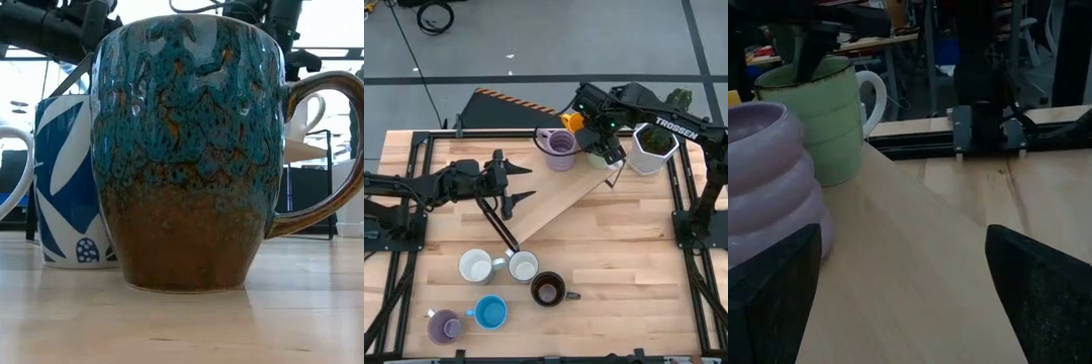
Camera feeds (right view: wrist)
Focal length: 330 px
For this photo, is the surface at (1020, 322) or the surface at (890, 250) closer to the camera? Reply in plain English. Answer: Out of the surface at (1020, 322) and the surface at (890, 250), closest to the camera is the surface at (1020, 322).
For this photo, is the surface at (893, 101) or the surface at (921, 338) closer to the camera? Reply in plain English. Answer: Out of the surface at (893, 101) and the surface at (921, 338), closest to the camera is the surface at (921, 338).
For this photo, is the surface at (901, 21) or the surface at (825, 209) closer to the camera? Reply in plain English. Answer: Out of the surface at (901, 21) and the surface at (825, 209), closest to the camera is the surface at (825, 209).
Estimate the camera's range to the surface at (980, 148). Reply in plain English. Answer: The surface at (980, 148) appears at a camera distance of 589 millimeters.
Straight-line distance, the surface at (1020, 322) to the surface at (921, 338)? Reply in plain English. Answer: Going straight from the surface at (1020, 322) to the surface at (921, 338) covers 93 millimeters.
